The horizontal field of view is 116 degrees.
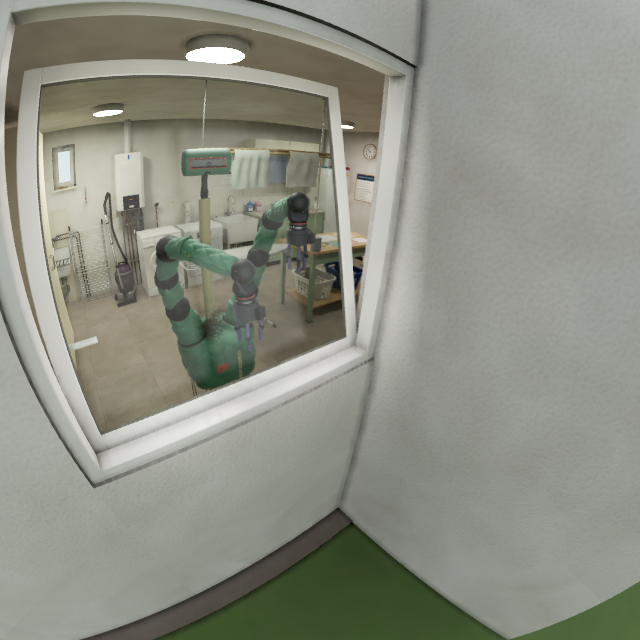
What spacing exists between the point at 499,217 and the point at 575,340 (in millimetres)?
362

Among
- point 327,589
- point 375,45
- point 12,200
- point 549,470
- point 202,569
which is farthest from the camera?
point 12,200

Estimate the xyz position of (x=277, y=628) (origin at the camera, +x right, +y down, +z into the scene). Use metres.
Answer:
(-0.210, 1.521, 1.015)

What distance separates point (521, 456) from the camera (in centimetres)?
76.3

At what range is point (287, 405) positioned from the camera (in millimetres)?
915

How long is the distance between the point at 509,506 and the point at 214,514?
102.1 cm

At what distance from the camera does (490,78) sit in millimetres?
547

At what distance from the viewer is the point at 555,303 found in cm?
61.8

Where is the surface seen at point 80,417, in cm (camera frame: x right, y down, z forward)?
(-56.6, 23.1, 57.1)

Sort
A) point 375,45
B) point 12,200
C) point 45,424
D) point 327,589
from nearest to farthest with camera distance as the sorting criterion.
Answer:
point 45,424
point 375,45
point 327,589
point 12,200

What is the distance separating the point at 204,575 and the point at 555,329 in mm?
1671

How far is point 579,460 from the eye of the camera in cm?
61.2

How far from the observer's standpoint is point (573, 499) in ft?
2.057

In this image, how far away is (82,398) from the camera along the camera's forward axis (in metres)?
0.572

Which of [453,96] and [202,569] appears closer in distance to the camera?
[453,96]

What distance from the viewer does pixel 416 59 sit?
65.9cm

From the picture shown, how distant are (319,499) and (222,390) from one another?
98.4 cm

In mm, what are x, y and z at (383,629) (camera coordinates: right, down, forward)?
(321, 1565, 1023)

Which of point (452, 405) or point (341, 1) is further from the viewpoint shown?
point (452, 405)

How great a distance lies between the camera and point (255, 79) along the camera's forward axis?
2.267 ft

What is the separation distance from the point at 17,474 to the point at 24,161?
66.2 centimetres

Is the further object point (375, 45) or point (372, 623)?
point (372, 623)

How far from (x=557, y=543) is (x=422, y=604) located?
3.047 feet
